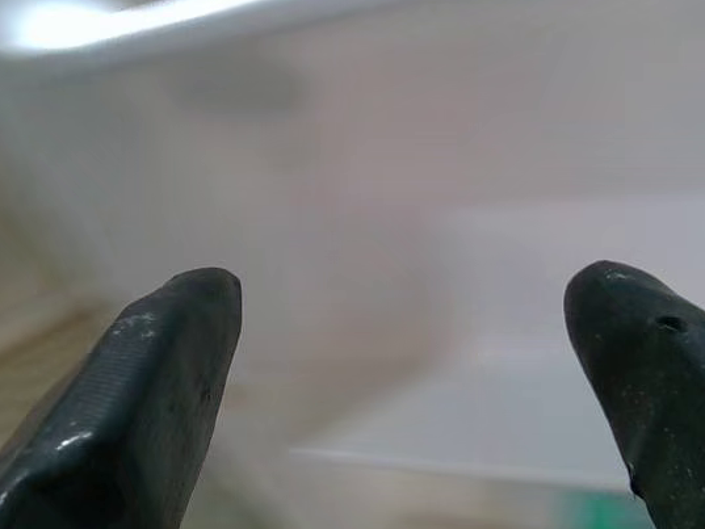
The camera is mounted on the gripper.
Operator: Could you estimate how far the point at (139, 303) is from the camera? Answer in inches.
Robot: around 3.0 in
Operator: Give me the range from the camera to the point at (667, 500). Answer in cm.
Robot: around 7.0 cm
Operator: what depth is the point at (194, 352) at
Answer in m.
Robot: around 0.076 m
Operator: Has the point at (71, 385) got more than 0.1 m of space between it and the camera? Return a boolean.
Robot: false
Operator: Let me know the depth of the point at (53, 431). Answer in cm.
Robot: around 5.8 cm
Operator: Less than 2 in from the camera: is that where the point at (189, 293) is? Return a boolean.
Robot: false
